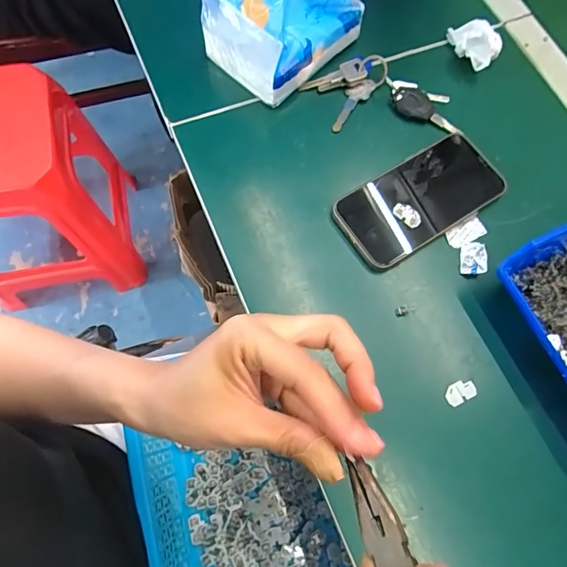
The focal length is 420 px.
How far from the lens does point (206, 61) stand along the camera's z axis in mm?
456

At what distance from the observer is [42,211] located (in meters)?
0.779

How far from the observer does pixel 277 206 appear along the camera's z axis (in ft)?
1.309

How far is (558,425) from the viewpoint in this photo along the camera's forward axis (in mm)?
346

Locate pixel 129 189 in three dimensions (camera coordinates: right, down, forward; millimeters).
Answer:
(-440, -269, 1214)

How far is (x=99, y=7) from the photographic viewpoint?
0.783m

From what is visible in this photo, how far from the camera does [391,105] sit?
43.9 centimetres

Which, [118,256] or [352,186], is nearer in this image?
[352,186]

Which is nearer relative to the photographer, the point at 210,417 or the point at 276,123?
the point at 210,417

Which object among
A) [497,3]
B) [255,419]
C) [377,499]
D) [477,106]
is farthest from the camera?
[497,3]

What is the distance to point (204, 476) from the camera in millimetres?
439

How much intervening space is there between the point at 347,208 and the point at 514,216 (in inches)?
6.46

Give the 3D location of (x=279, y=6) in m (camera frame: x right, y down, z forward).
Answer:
(-0.004, -0.244, 0.374)

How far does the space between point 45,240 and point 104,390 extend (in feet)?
3.597

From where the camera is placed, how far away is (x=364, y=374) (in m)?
0.204

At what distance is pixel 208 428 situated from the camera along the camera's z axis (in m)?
0.209

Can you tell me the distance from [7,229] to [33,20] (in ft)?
1.869

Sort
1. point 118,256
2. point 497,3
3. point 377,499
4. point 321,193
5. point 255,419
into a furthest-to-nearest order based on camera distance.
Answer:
point 118,256 > point 497,3 > point 321,193 > point 255,419 > point 377,499

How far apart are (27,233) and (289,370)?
3.958ft

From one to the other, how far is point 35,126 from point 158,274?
0.492 metres

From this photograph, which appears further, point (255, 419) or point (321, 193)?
point (321, 193)

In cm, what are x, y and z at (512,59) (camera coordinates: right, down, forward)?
(24.9, -24.3, 46.1)

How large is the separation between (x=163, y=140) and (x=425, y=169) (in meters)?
1.068
